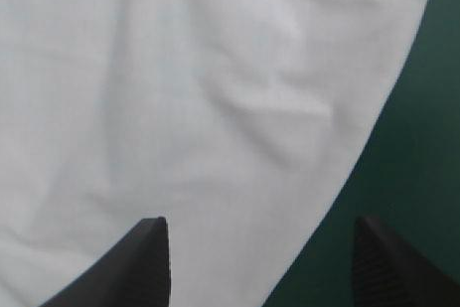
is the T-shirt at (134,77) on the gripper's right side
No.
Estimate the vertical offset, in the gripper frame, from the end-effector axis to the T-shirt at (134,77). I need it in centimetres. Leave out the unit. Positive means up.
+1.7
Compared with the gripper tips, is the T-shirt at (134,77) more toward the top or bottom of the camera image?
Top.
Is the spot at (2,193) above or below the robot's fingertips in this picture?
Above.
